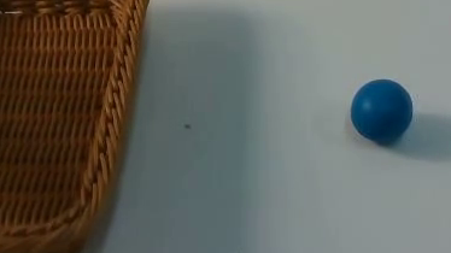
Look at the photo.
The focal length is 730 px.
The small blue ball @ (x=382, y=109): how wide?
4.3 cm.

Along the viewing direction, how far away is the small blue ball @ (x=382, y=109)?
49.5 cm.

